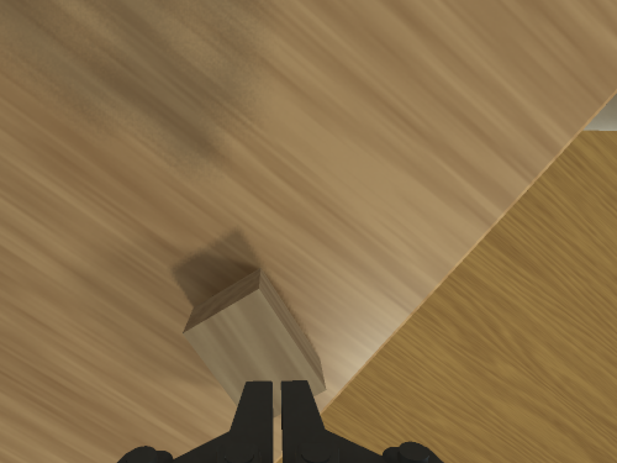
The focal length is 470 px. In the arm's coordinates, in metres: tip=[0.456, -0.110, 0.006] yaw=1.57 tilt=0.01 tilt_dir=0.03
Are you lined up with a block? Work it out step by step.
Block: pixel (252, 340)
Spot straight below the gripper: (275, 314)
Offset right in the picture ≈ -0.008 m
Offset up in the picture ≈ -0.009 m
Picture right, in the arm's axes = (cos(yaw), sin(yaw)) = (cos(1.57), sin(1.57)) = (0.001, 1.000)
Picture up, in the arm's axes = (-sin(yaw), cos(yaw)) = (-1.000, 0.001)
Move = offset right × picture right + offset up × picture up = -0.008 × (0.001, 1.000) + (-0.009) × (-1.000, 0.001) = (0.009, -0.008) m
Target = tip + move = (0.456, -0.110) + (0.009, -0.008) = (0.465, -0.118) m
Distance to move = √(0.009² + (-0.008)²) = 0.012 m
Lined up (within 0.02 m)? 0.012 < 0.02, so yes
